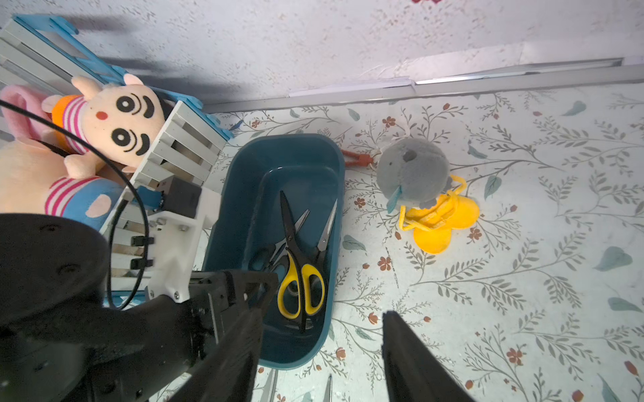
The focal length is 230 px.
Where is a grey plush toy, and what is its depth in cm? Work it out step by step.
Location: (412, 172)
Edge pixels: (408, 137), (417, 206)
Span in the image = √((417 - 408)² + (206 - 137)²) = 70 px
Actual span ≈ 7.3 cm
Distance from the camera = focal length · actual span / span in the image = 230 · 7.3 / 70 = 24.0 cm
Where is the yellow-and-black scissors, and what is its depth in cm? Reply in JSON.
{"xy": [303, 265], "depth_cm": 28.5}
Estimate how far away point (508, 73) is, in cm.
32.6
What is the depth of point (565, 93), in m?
0.284
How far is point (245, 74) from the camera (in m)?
0.423
